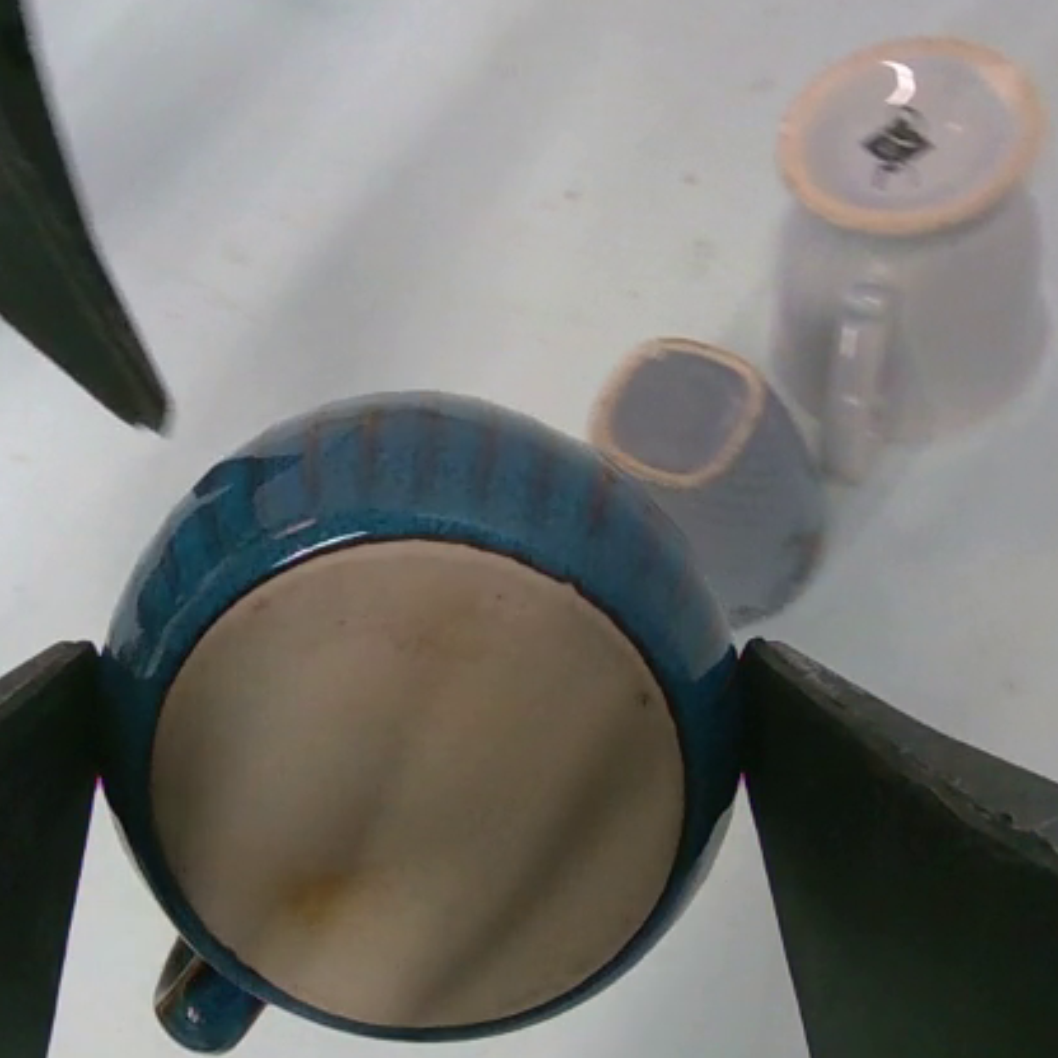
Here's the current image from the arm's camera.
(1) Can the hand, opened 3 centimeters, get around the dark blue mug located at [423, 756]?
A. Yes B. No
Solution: B
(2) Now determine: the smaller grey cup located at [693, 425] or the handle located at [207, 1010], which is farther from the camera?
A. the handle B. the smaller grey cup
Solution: B
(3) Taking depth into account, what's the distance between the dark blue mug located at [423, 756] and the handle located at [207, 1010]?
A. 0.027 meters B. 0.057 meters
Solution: B
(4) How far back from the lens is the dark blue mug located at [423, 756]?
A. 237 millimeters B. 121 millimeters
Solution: B
